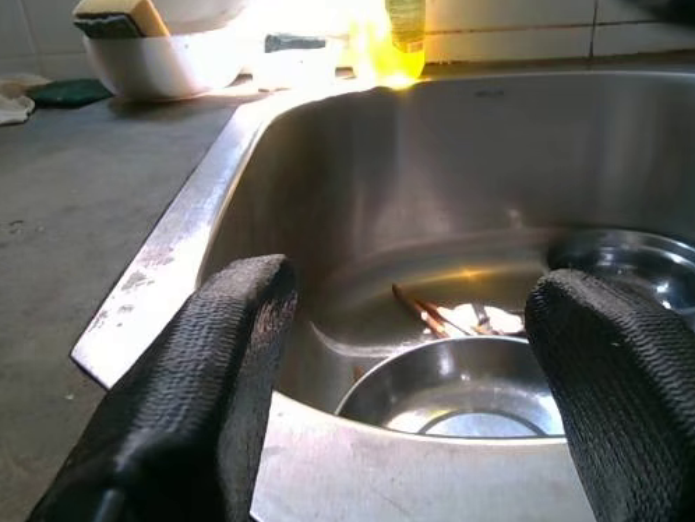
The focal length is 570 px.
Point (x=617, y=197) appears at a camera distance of 56.9 cm.
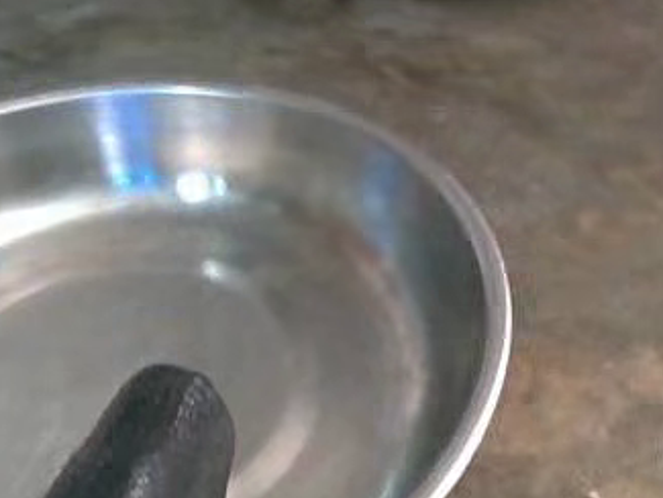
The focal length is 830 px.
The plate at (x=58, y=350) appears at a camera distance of 20.1 cm.
